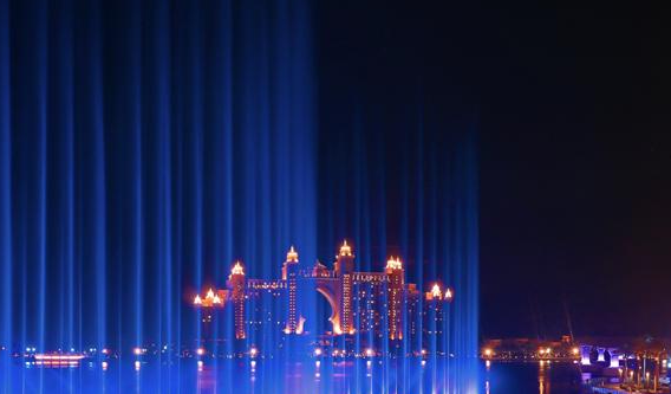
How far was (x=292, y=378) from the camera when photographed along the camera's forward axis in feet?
238

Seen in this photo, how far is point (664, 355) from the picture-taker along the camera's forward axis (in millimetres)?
74501

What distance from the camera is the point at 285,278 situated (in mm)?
52882

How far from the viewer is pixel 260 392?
5493 cm

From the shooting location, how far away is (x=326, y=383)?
6528 cm

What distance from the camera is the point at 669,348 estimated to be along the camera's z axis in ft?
252
